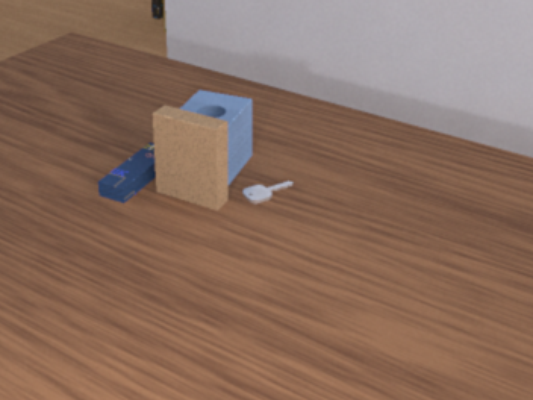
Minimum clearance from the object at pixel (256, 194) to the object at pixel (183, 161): 2 centimetres
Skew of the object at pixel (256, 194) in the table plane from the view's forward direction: 57°
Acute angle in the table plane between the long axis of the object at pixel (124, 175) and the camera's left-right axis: 64°
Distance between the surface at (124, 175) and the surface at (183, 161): 7 centimetres
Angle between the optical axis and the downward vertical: 58°
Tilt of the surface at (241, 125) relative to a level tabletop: 89°
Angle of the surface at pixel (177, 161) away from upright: 0°
